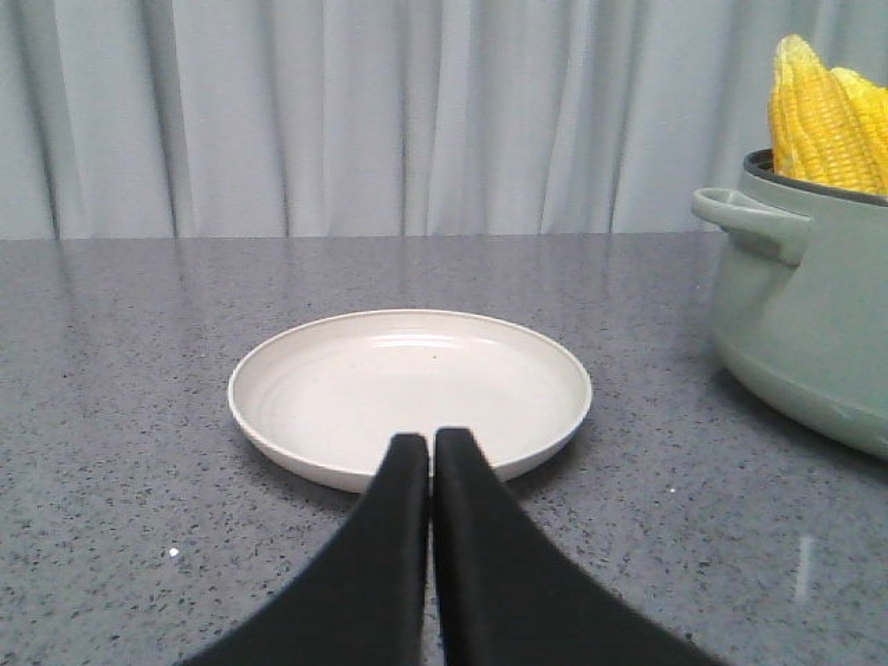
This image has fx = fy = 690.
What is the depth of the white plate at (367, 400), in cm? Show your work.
Actual size ≈ 18.8 cm
Edge pixels: (233, 413), (590, 381)
Size in pixels = √((590 − 233)² + (413 − 381)²) = 358 px
Depth = focal length × actual size / size in pixels = 690 × 18.8 / 358 = 36.2 cm
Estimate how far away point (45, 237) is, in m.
0.752
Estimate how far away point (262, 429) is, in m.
0.354
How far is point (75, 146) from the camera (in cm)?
71.9
